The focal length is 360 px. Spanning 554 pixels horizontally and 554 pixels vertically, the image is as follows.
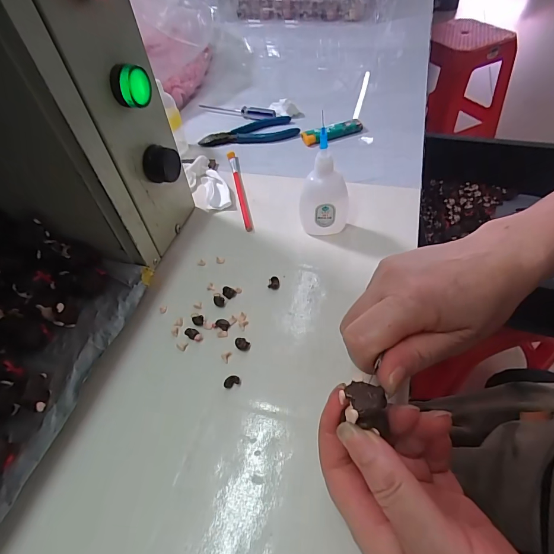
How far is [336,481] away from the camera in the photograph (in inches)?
7.51

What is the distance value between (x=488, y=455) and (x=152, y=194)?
1.189 feet

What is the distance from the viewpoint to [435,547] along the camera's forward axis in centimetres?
14.4

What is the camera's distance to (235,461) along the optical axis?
0.227 meters

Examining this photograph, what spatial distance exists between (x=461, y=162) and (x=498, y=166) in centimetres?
8.6

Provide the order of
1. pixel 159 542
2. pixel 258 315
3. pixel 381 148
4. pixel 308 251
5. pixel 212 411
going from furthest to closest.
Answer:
pixel 381 148
pixel 308 251
pixel 258 315
pixel 212 411
pixel 159 542

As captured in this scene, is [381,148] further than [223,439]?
Yes

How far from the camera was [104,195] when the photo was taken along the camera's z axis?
265 millimetres

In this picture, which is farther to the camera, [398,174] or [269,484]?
[398,174]

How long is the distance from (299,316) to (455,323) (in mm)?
124

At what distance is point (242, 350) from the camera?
10.80 inches

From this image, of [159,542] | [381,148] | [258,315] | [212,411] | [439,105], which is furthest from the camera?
[439,105]

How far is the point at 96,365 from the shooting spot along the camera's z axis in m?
0.267

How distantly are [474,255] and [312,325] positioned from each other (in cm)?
12.7

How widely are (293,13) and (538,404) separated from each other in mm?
775

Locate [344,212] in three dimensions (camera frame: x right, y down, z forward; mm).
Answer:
(68, -66, 362)

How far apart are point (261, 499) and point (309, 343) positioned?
109mm

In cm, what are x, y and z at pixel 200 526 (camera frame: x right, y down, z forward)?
(-4.4, 14.5, 20.6)

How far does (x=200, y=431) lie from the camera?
9.40 inches

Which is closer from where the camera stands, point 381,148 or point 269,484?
point 269,484

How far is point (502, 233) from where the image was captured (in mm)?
229

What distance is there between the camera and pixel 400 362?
19.0cm

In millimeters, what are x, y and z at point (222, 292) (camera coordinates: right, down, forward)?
(-48, 14, 310)
